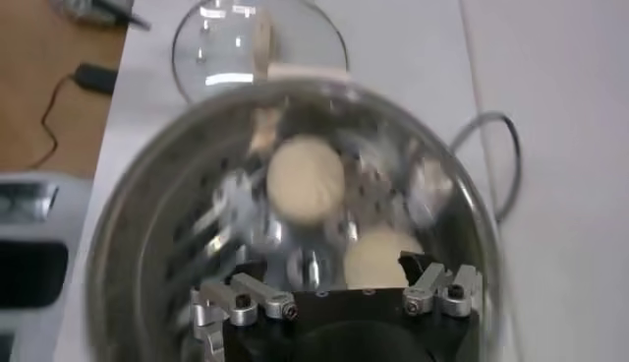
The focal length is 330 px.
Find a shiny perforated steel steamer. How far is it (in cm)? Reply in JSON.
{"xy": [191, 222], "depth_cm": 28.6}
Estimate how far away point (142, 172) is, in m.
0.23
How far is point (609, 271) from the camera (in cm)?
44.2
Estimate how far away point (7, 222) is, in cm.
90.0
